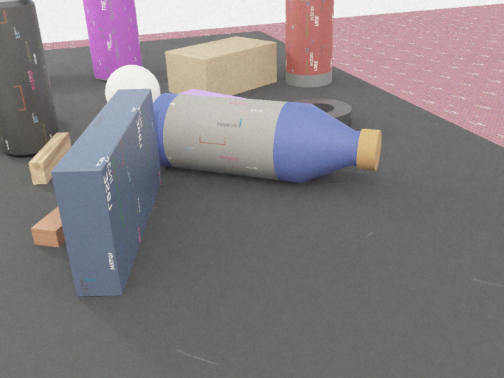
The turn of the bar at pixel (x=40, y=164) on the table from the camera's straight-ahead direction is 1 deg.
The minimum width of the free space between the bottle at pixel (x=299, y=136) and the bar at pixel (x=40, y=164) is 3.3 inches.
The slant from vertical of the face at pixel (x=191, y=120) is 39 deg.
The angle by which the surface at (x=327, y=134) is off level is 51 deg.
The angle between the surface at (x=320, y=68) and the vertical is 0 deg.
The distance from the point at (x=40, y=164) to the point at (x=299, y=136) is 8.2 inches.
